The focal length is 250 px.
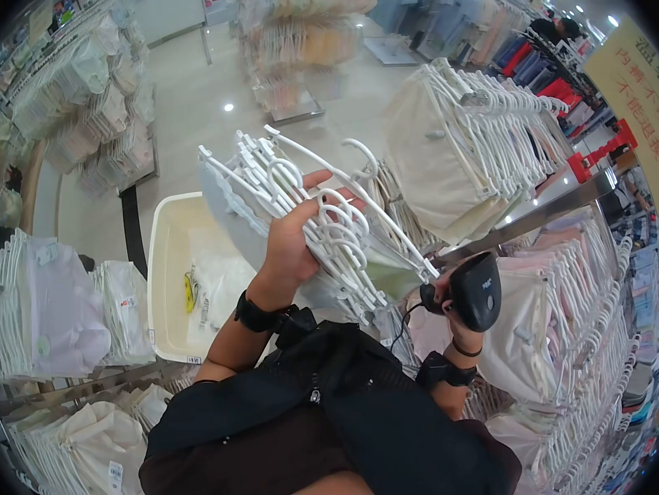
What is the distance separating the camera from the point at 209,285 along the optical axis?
3.134 feet

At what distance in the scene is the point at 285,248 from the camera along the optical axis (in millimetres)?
259

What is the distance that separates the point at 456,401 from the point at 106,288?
905 mm

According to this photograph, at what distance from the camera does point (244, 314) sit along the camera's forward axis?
288mm

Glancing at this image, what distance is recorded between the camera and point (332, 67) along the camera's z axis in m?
1.208

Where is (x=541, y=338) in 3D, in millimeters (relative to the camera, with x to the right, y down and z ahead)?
(374, 159, 306)

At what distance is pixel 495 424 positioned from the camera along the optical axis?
0.395 metres

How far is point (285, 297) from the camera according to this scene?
290 millimetres

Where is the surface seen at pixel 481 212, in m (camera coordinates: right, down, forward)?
(0.258, -0.059, 0.373)

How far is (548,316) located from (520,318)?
71mm

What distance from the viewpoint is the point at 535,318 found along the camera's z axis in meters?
0.316

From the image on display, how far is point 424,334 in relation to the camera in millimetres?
768

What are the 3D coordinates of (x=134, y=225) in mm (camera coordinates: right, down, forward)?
(-1435, -168, 1458)

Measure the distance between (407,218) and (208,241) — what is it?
2.537 feet

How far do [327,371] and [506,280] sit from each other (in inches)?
13.23

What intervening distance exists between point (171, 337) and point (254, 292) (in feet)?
2.194

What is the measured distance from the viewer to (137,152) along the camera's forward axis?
1.133m

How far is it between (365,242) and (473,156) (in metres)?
0.255
